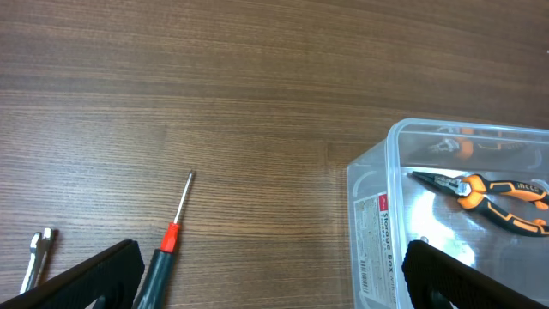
Since the small metal wrench seen at 43,239 won't move, the black-and-red screwdriver seen at 153,284 must go to the left in the image to meet it.
direction to move the container seen at 401,214 to reach the small metal wrench seen at 43,239, left or right: left
The vertical direction in the picture that takes the container seen at 401,214 to the black-and-red screwdriver seen at 153,284 is down.
